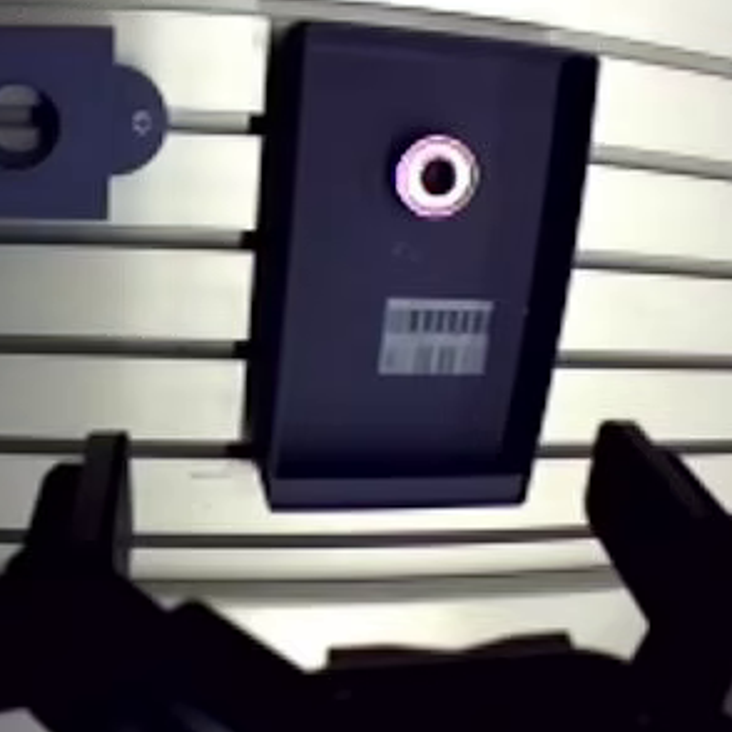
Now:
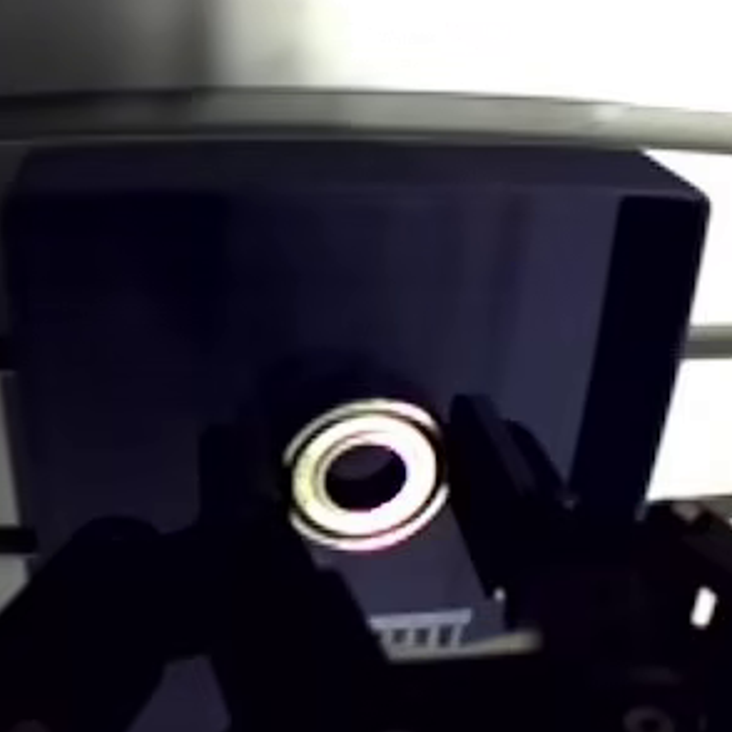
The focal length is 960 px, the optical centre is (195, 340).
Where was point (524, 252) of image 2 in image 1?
[516, 92]
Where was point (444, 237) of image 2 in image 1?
[479, 81]
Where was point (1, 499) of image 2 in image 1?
[248, 213]
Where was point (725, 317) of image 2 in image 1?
[619, 143]
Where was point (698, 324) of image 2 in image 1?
[605, 149]
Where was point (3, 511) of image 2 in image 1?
[248, 220]
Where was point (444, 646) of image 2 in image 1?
[478, 328]
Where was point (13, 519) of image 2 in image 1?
[252, 225]
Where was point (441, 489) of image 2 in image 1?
[484, 187]
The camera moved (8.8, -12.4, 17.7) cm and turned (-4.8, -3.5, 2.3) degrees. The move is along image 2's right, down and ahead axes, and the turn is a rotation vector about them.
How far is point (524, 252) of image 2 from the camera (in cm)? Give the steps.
Match in image 1: (516, 92)
Lens distortion: too large to triangulate
Estimated depth ~ 18.4 cm
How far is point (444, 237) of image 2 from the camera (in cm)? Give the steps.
Match in image 1: (479, 81)
Lens distortion: too large to triangulate
Estimated depth ~ 18.2 cm
